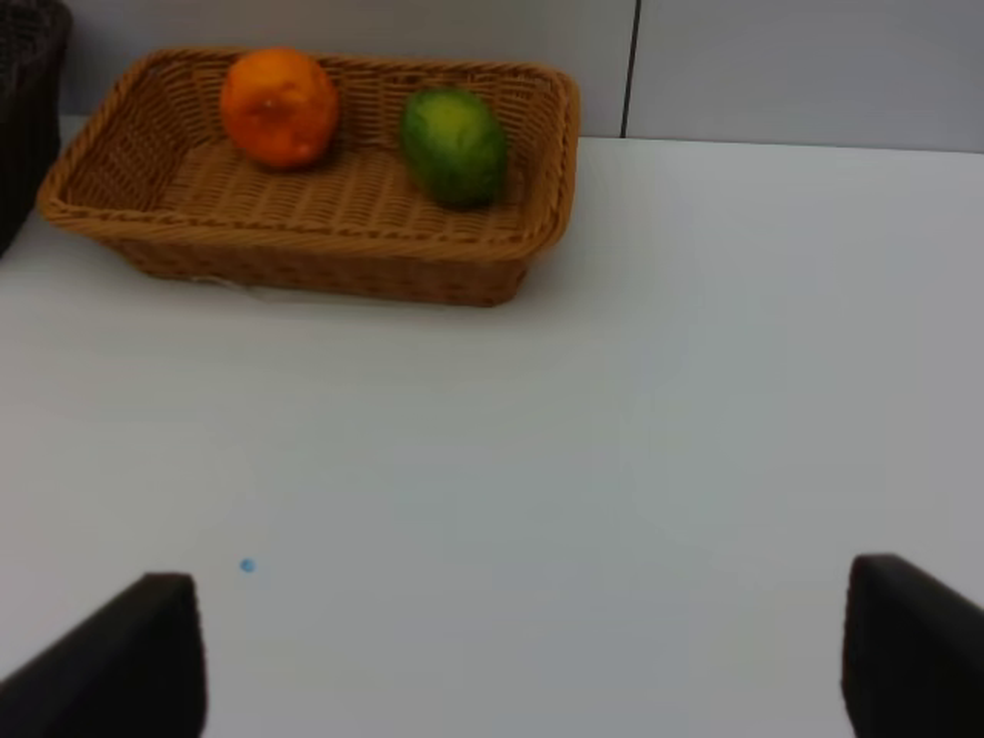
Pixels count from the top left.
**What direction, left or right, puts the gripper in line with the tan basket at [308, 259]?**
Horizontally, the tan basket at [308, 259] is offset from the gripper to the left.

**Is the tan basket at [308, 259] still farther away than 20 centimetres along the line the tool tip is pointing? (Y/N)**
Y

